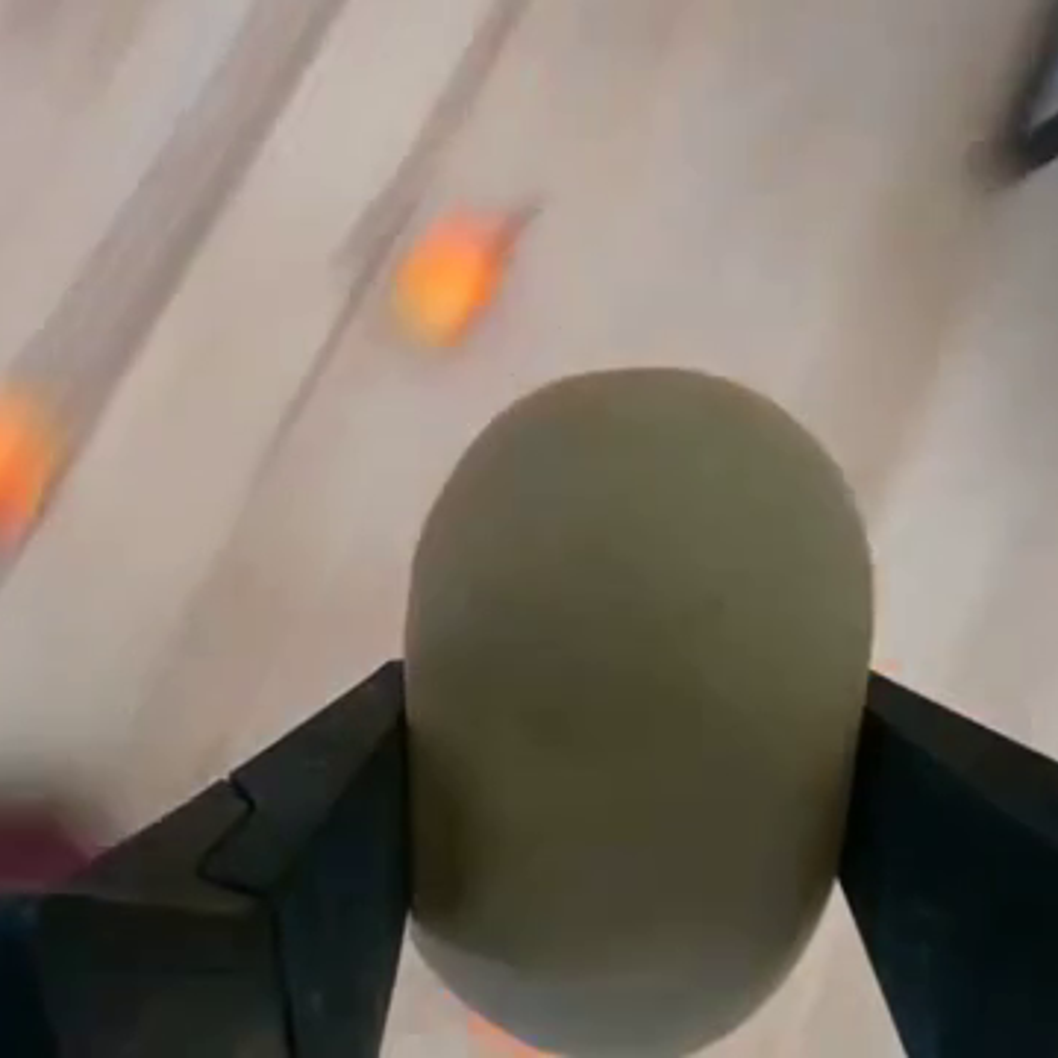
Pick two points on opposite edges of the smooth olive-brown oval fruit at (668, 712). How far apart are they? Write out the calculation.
Physical size ~ 4.2 cm
Opposite edges: (407, 712), (862, 712)
Apparent size = 862 - 407 = 455 px
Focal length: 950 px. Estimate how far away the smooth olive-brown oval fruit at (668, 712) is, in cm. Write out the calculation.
Distance from the camera = focal length * physical size / apparent size = 950 * 4.2 / 455 = 8.8 cm
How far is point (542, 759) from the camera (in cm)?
8.5
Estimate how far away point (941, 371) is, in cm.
33.8
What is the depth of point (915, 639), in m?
0.329
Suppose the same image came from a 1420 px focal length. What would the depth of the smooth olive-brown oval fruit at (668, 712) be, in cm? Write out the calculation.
Distance from the camera = focal length * physical size / apparent size = 1420 * 4.2 / 455 = 13.1 cm
